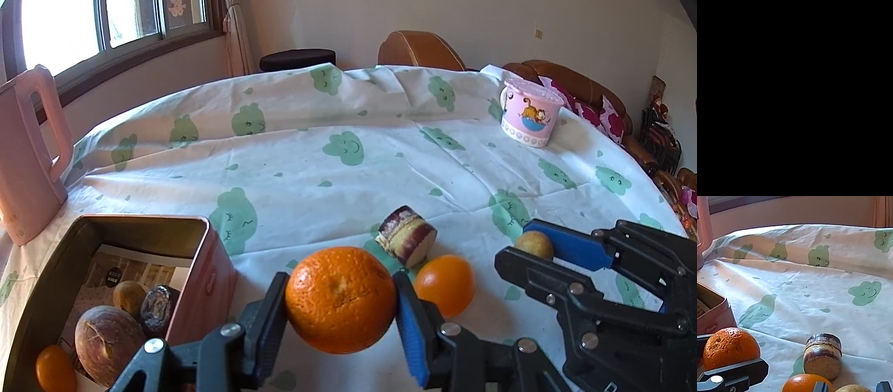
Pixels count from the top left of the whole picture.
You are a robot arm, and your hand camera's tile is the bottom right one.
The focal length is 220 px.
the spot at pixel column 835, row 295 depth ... 11.9 inches.
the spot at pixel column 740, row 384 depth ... 5.0 inches.
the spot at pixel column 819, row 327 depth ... 9.4 inches.
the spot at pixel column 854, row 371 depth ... 7.0 inches.
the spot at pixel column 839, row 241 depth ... 15.5 inches.
